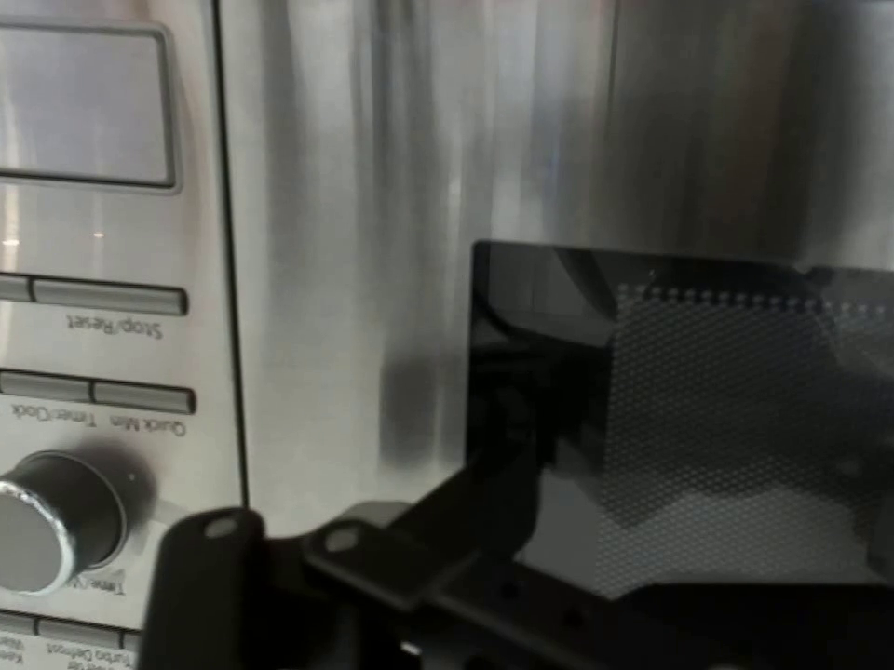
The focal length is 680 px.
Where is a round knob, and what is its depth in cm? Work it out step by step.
Location: (41, 519)
Edge pixels: (13, 469), (70, 578)
Size in the image = sqrt((70 - 13)**2 + (578 - 469)**2) = 123 px
Real size ~ 2.7 cm
Distance from the camera = focal length * real size / size in the image = 680 * 2.7 / 123 = 14.9 cm
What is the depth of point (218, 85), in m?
0.134
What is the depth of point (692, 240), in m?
0.132
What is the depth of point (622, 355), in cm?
14.0
